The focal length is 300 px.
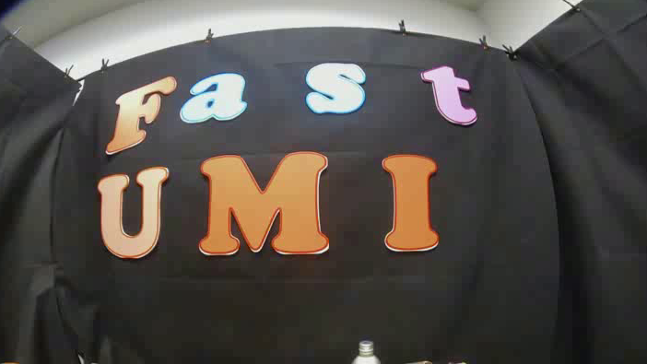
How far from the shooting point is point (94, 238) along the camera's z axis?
33.09 inches

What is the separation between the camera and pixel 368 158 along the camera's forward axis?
848 millimetres

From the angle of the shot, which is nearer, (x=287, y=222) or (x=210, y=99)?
(x=287, y=222)

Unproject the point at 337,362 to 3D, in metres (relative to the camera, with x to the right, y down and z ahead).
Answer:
(0.036, 0.568, 0.695)

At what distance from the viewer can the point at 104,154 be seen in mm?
914

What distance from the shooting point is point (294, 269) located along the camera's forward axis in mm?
776

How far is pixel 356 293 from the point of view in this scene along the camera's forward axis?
751 millimetres

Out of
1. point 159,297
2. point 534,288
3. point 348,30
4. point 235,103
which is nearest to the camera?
point 534,288

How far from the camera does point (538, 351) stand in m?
0.615

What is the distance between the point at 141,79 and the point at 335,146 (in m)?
0.873

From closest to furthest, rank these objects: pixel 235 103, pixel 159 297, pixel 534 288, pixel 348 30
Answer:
1. pixel 534 288
2. pixel 159 297
3. pixel 235 103
4. pixel 348 30

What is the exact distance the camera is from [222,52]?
1008mm

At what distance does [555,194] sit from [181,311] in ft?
4.082

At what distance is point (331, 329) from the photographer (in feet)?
2.384

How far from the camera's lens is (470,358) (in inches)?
26.28

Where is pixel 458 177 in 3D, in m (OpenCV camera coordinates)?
(0.392, -0.032, 0.831)

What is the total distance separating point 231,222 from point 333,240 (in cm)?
28.8

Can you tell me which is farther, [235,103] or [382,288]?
[235,103]

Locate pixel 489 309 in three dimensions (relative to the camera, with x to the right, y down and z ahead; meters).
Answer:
(0.484, 0.392, 0.698)

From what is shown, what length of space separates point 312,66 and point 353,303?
86.5 cm

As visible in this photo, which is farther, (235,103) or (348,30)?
(348,30)

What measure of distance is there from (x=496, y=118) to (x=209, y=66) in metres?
1.007

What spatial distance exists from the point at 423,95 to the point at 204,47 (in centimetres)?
84.3
